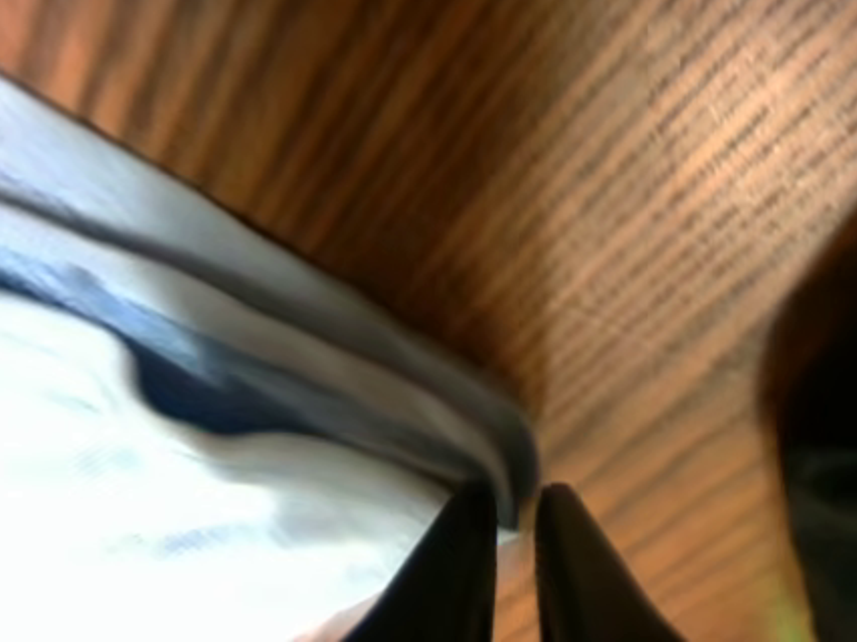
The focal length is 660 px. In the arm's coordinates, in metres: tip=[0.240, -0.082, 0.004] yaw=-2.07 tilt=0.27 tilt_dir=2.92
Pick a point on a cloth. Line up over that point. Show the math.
Cloth: at (178, 431)
Going straight down, the gripper lands at: (507, 459)
Error right in the picture ≈ -0.048 m
Error up in the picture ≈ 0.009 m
Picture right, in the arm's axes = (cos(yaw), sin(yaw)) = (cos(-2.07), sin(-2.07)) = (-0.479, -0.878)
Picture up, in the arm's axes = (-sin(yaw), cos(yaw)) = (0.878, -0.479)
Move = error right × picture right + error up × picture up = -0.048 × (-0.479, -0.878) + 0.009 × (0.878, -0.479) = (0.031, 0.038) m
Goal = tip + move = (0.240, -0.082) + (0.031, 0.038) = (0.271, -0.044) m
Length of the move = √(0.031² + 0.038²) = 0.049 m
Lined up before the move (within 0.02 m)? 0.049 ≥ 0.02, so no
